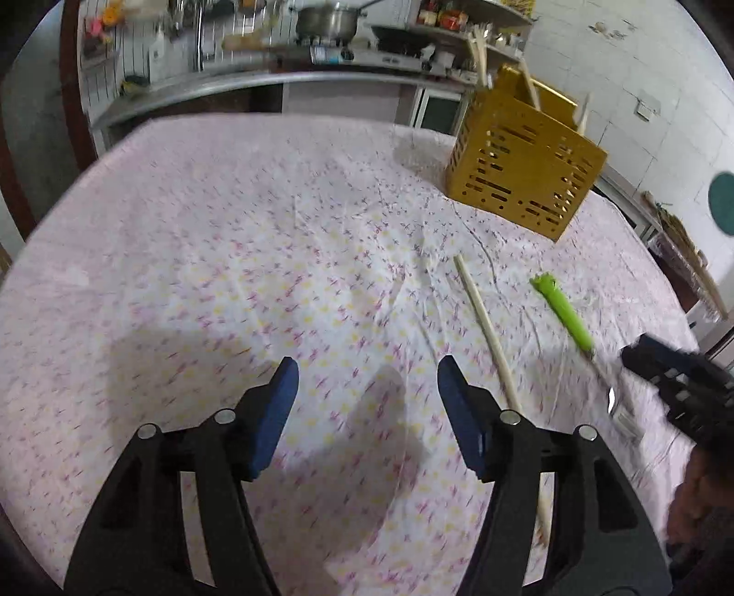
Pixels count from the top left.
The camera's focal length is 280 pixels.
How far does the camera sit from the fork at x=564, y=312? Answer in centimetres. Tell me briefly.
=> Measured from the camera, the fork at x=564, y=312 is 19.8 centimetres away.
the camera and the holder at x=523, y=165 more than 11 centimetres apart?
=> yes
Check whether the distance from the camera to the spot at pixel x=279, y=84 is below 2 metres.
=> yes
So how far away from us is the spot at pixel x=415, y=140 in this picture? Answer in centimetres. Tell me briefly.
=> From where the picture was taken, the spot at pixel x=415, y=140 is about 37.2 centimetres away.
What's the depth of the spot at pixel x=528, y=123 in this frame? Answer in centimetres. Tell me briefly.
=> The range from the camera to the spot at pixel x=528, y=123 is 20.0 centimetres.
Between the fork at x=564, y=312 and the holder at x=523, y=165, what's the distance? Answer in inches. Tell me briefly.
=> The Euclidean distance from the fork at x=564, y=312 to the holder at x=523, y=165 measures 5.9 inches.
